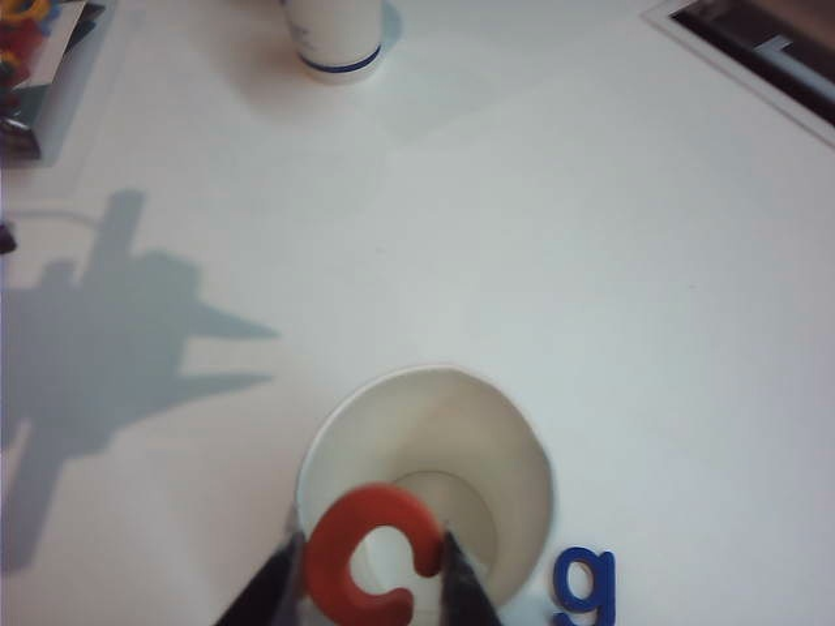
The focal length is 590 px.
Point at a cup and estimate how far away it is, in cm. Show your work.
Pixel: (337, 33)
Opposite edges: (294, 41), (380, 41)
Size in the image = 380 − 294 = 86 px
True size ≈ 5.2 cm
Depth = focal length × true size ÷ size in the image = 590 × 5.2 ÷ 86 = 35.7 cm
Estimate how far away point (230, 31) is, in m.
0.409
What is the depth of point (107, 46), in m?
0.402
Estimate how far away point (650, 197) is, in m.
0.329
